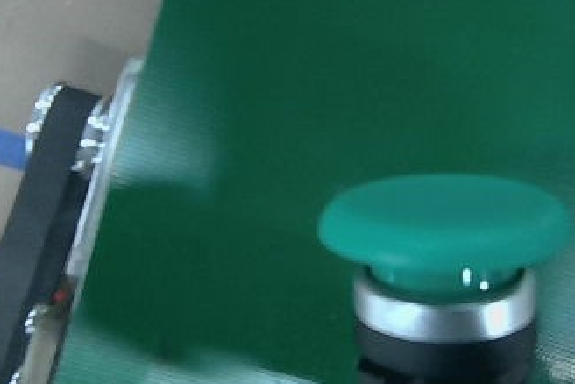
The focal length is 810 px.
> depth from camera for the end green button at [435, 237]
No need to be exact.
I'd estimate 0.12 m.
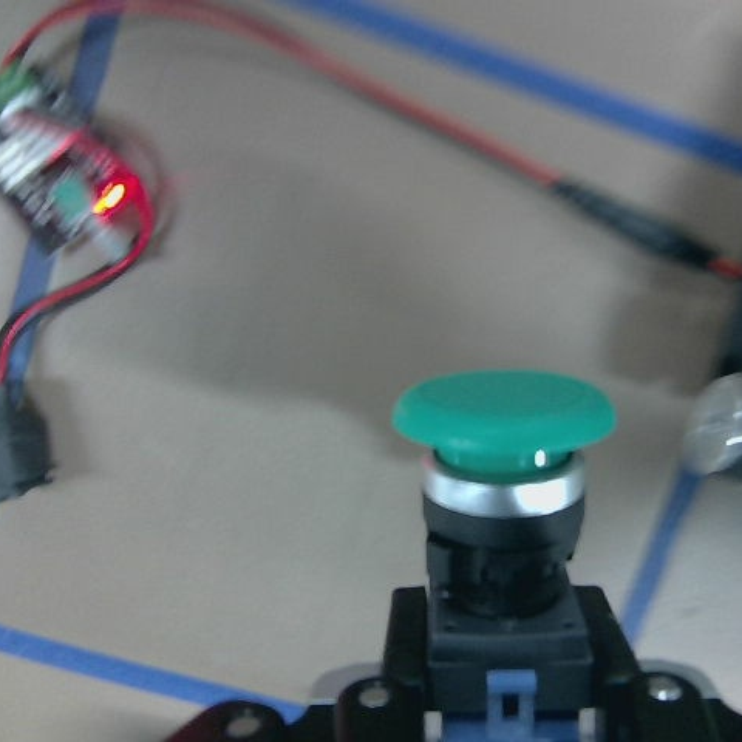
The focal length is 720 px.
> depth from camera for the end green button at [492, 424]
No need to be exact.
I'd estimate 0.12 m.
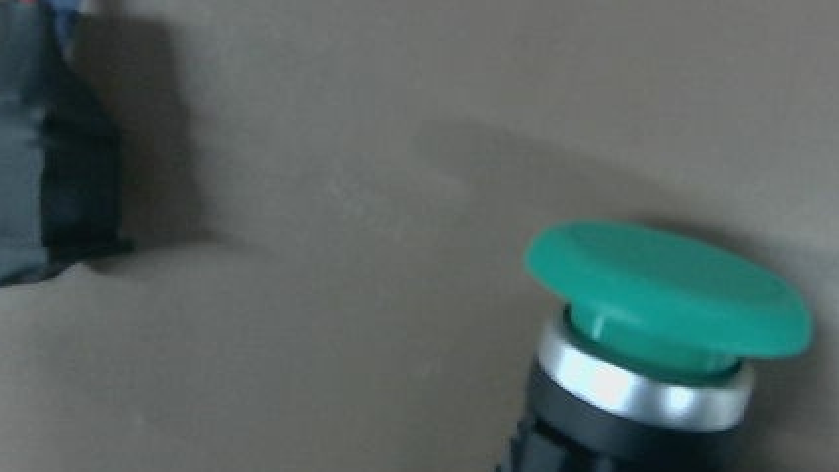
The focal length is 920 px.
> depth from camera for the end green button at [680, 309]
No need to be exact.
I'd estimate 0.11 m.
